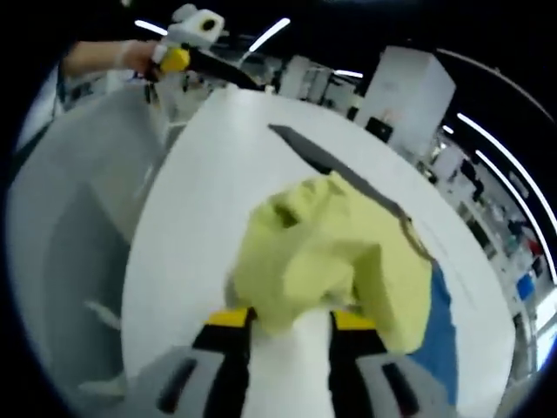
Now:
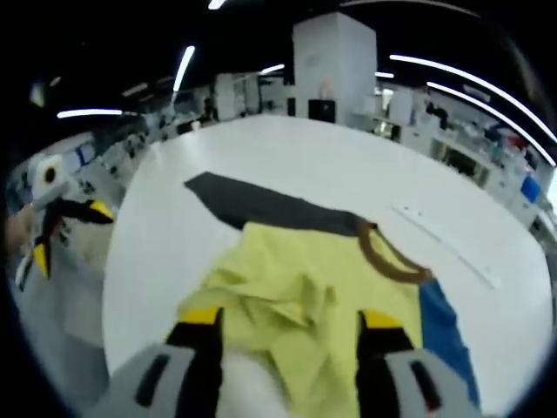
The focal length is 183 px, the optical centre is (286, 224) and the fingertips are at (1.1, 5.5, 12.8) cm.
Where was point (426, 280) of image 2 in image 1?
[435, 266]
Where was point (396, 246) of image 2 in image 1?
[420, 238]
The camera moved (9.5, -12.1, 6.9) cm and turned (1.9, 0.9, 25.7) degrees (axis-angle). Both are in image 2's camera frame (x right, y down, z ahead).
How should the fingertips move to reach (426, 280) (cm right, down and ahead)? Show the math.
Same point in image 1: (435, 266)
Lens distortion: too large to triangulate
Depth by eye ≈ 19.0 cm
Right of the camera ≈ 19.3 cm
Down from the camera ≈ 7.8 cm
From the fingertips = (right, down, depth) - fingertips = (19.3, 7.8, 19.0) - (1.1, 5.5, 12.8) = (18.2, 2.3, 6.2) cm
Between the fingers? no
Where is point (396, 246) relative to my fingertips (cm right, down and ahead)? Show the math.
Same point in image 1: (420, 238)
Lens distortion: too large to triangulate
Depth by eye ≈ 25.7 cm
Right of the camera ≈ 17.8 cm
Down from the camera ≈ 3.4 cm
From the fingertips = (right, down, depth) - fingertips = (17.8, 3.4, 25.7) - (1.1, 5.5, 12.8) = (16.7, -2.1, 12.9) cm
Between the fingers? no
